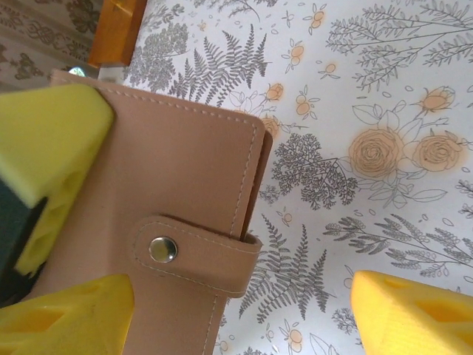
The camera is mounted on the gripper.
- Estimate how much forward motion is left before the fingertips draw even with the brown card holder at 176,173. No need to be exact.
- 22 mm.
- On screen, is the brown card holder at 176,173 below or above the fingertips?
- Above.
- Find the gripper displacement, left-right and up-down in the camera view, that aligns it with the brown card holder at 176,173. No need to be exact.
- 23 mm to the left; 30 mm up.
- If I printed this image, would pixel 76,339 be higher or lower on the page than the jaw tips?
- Lower.
